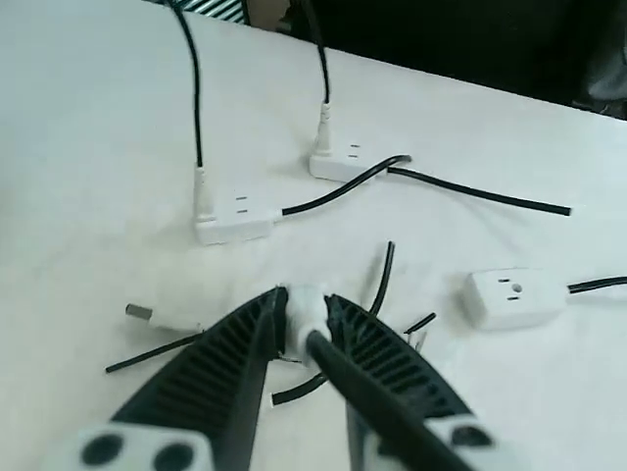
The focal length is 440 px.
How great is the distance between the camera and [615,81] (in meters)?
0.512

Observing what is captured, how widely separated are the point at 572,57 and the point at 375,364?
54.2 centimetres

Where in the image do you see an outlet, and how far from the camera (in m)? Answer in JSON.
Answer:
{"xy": [514, 297], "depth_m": 0.256}

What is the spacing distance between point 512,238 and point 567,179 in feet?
0.273

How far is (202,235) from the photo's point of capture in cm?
29.0

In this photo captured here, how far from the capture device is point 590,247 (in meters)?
0.297

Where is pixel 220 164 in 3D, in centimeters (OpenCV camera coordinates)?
(-6.9, -5.1, 35.2)

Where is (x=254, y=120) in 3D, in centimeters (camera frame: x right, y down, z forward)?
(-4.7, -9.5, 38.9)

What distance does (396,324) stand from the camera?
0.854ft

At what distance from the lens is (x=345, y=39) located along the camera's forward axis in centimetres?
58.9

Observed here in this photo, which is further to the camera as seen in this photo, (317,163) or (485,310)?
(317,163)

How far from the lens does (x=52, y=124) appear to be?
15.30 inches

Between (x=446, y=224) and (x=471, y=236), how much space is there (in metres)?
0.019

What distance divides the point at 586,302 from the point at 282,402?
0.191 metres

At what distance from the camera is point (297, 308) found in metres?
0.121

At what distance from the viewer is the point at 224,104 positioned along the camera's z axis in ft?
1.327

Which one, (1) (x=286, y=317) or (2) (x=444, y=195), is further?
(2) (x=444, y=195)

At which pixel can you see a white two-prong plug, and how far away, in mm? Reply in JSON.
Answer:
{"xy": [305, 305], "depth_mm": 121}

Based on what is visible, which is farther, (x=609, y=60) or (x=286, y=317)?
(x=609, y=60)
